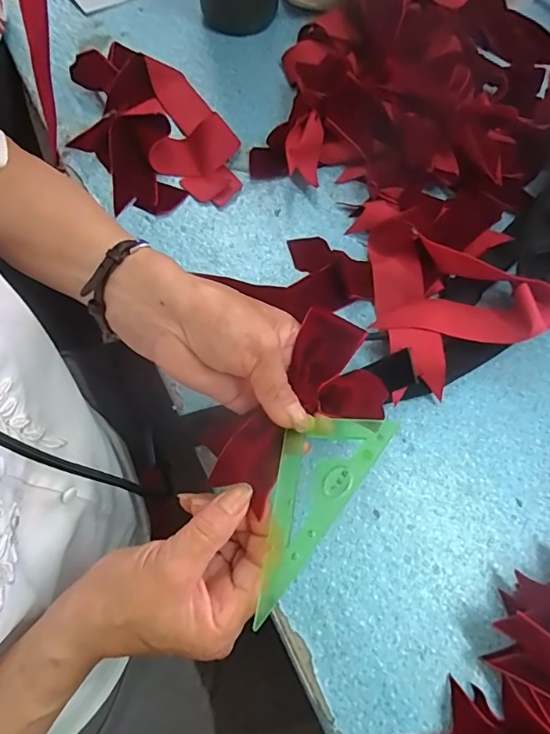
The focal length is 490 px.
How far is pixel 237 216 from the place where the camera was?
0.42m

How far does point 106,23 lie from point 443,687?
0.66 meters

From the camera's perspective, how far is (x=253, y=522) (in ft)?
0.91

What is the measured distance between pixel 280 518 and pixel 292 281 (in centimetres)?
19.9

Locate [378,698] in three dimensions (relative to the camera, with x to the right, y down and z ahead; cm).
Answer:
(6.1, 19.6, 29.0)

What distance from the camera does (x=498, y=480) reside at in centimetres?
34.3

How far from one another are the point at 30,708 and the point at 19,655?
0.084ft

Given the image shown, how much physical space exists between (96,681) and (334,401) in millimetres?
322

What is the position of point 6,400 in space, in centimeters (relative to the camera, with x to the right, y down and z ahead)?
(-14.4, 1.8, 26.3)

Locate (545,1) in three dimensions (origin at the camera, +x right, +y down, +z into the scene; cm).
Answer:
(31.0, -41.9, 56.2)

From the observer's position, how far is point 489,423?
1.174 ft

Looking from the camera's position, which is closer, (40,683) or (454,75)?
(40,683)

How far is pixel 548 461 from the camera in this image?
34.9 centimetres

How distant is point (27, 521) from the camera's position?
29.1cm

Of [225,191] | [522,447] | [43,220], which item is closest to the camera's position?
[43,220]

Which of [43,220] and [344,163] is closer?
[43,220]

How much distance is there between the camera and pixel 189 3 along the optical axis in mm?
532

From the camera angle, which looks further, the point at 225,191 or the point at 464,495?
the point at 225,191

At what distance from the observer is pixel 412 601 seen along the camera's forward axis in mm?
311

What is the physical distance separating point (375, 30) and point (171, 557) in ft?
1.68

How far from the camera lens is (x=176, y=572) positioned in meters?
0.24

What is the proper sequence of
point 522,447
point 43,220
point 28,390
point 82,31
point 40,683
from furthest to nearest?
1. point 82,31
2. point 522,447
3. point 43,220
4. point 28,390
5. point 40,683

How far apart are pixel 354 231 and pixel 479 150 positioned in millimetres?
122
